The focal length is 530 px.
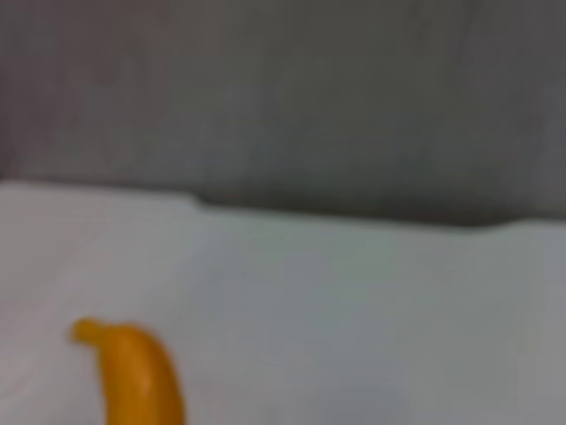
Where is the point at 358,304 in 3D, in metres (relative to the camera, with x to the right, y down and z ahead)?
(0.060, 0.078, 0.464)

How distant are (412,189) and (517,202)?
10.1 cm

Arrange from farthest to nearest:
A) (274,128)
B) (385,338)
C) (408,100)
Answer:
(274,128)
(408,100)
(385,338)

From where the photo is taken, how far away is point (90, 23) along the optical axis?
0.620m

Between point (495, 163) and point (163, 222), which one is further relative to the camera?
point (163, 222)

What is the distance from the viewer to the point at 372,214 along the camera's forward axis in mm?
604

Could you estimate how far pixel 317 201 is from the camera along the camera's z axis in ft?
2.063

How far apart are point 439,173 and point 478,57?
0.124 m

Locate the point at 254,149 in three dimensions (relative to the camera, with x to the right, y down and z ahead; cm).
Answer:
(-4.1, -7.6, 62.7)

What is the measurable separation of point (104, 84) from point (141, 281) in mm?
269

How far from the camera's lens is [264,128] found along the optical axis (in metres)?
0.602

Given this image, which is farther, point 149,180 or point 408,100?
point 149,180

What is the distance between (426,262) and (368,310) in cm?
7.9

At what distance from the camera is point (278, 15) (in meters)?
0.510

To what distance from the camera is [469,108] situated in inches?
19.21

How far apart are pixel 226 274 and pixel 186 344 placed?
9.3 centimetres

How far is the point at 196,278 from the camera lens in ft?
1.786

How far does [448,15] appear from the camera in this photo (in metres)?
0.446

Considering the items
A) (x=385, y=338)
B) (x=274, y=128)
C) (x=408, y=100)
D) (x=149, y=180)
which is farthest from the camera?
(x=149, y=180)

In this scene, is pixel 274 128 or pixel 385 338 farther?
pixel 274 128

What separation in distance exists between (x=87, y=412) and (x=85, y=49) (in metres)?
0.429

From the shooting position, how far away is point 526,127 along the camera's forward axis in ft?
1.567

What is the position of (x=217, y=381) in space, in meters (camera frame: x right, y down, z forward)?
(-0.056, 0.131, 0.422)
